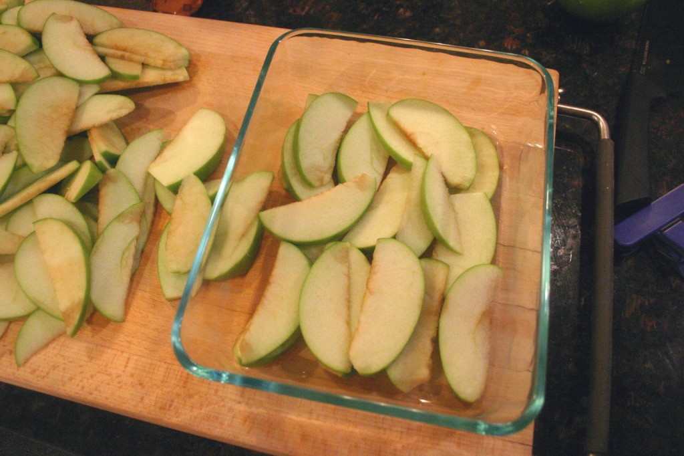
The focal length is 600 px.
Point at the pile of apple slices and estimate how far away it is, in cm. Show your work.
Position in the image: (381, 246)
Edge pixels: (378, 372), (387, 103)
Apparent size = √((387 - 378)² + (372 - 103)²) = 269 px
Physical size ≈ 15.3 cm
Depth = focal length · physical size / apparent size = 600 · 15.3 / 269 = 34.1 cm
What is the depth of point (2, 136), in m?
0.403
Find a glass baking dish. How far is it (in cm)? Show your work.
Position in the image: (514, 201)
Edge pixels: (352, 406), (437, 45)
Apparent size = √((437 - 352)² + (406 - 45)²) = 371 px
Physical size ≈ 22.3 cm
Depth = focal length · physical size / apparent size = 600 · 22.3 / 371 = 36.1 cm
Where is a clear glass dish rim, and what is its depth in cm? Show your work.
Position in the image: (365, 403)
Edge pixels: (373, 411), (409, 39)
Apparent size = √((409 - 373)² + (411 - 39)²) = 374 px
Physical size ≈ 18.8 cm
Depth = focal length · physical size / apparent size = 600 · 18.8 / 374 = 30.2 cm
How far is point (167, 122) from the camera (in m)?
0.433
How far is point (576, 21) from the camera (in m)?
0.482
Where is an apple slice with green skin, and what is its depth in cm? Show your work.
Position in the image: (387, 307)
Edge pixels: (369, 374), (403, 243)
Apparent size = √((403 - 369)² + (374 - 243)²) = 135 px
Physical size ≈ 7.1 cm
Depth = focal length · physical size / apparent size = 600 · 7.1 / 135 = 31.6 cm
